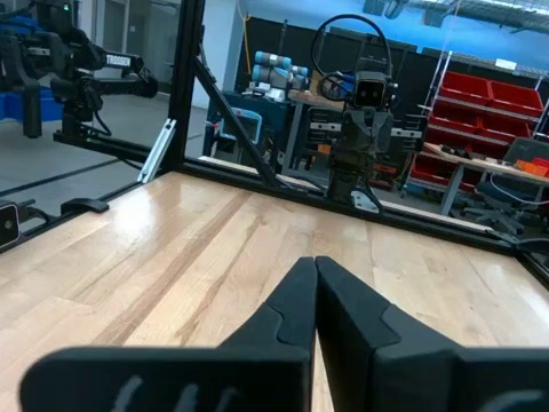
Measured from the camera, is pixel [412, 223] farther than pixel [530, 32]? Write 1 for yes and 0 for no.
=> 0
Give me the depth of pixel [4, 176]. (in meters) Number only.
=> 2.77
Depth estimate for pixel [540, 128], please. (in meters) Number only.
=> 3.71
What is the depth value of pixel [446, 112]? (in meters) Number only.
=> 3.76
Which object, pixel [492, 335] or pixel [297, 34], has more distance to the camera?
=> pixel [297, 34]
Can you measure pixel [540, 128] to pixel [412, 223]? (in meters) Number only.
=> 3.92
